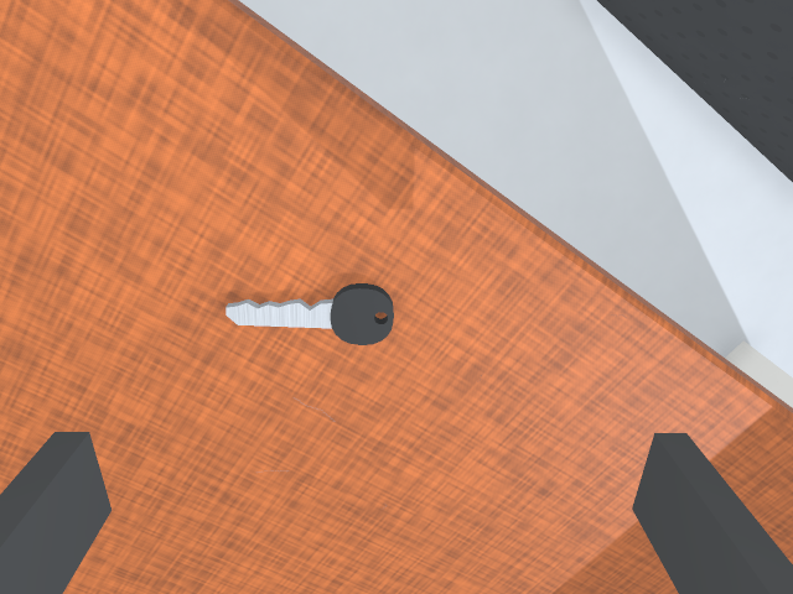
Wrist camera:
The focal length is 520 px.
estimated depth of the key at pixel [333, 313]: 14.9 centimeters.
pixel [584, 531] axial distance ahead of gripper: 5.7 centimeters.
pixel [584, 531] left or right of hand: Right.
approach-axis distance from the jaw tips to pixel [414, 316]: 5.7 centimeters.
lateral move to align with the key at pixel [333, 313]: 1.3 centimeters to the left.
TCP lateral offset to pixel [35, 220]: 9.1 centimeters to the left.
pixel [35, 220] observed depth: 13.8 centimeters.
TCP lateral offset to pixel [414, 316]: 1.1 centimeters to the right.
